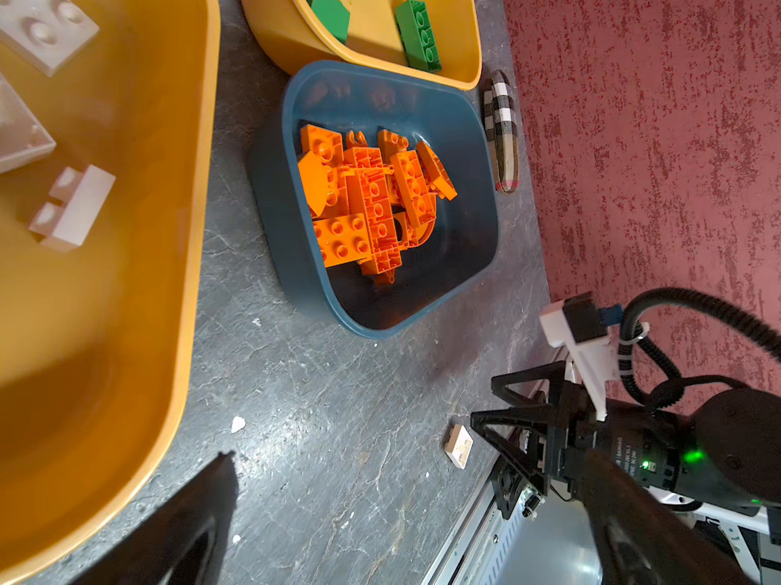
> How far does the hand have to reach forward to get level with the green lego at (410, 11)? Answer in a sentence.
In the gripper's forward direction, the gap from the tips to the green lego at (410, 11) measures 35.7 centimeters.
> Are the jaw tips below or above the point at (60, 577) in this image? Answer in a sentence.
The jaw tips appear above the point at (60, 577) in the image.
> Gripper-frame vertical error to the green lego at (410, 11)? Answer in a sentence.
The up/down move of the end effector in its own frame that lines it up with the green lego at (410, 11) is 14.8 centimeters up.
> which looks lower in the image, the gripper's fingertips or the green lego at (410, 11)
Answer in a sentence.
The gripper's fingertips are lower in the image.
